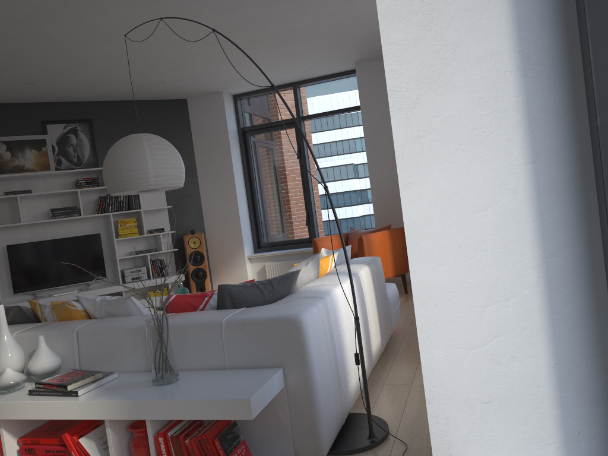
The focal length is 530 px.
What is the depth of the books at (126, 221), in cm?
718.5
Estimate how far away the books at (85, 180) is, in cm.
695.1
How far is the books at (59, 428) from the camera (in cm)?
252.4
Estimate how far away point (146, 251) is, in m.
7.24
